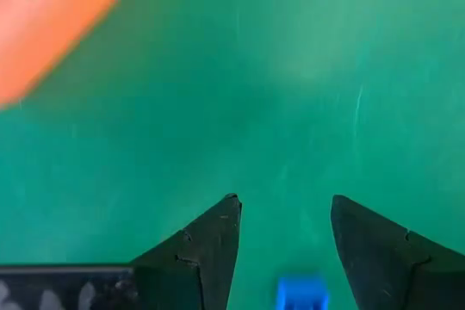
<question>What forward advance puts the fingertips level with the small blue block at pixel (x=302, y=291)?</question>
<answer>Estimated 7.1 centimeters.</answer>
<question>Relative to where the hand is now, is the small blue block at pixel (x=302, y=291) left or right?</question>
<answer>Right, as far as I can tell.</answer>
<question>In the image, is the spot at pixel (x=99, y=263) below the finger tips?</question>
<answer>Yes.</answer>
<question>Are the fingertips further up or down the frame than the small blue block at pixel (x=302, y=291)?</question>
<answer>In the frame, the fingertips appear further up.</answer>
